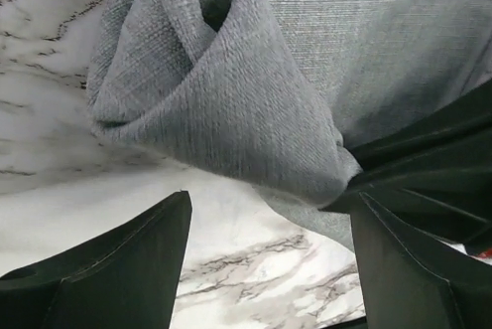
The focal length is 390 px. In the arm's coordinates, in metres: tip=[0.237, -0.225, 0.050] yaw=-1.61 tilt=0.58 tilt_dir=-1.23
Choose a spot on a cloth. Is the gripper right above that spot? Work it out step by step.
Cloth: pixel (274, 39)
Spot straight below the gripper: (230, 152)
Gap right in the picture: about 0.006 m
Gap up in the picture: about 0.062 m
Picture right, in the arm's axes = (cos(yaw), sin(yaw)) = (cos(-1.61), sin(-1.61)) = (-0.039, -0.999)
Picture up, in the arm's axes = (-sin(yaw), cos(yaw)) = (0.999, -0.039)
Move = gap right * picture right + gap up * picture up = 0.006 * (-0.039, -0.999) + 0.062 * (0.999, -0.039) = (0.062, -0.008) m
New position = tip + move = (0.237, -0.225) + (0.062, -0.008) = (0.299, -0.233) m
Distance to move = sqrt(0.062^2 + (-0.008)^2) = 0.063 m
Lined up (within 0.02 m)? 0.063 >= 0.02, so no
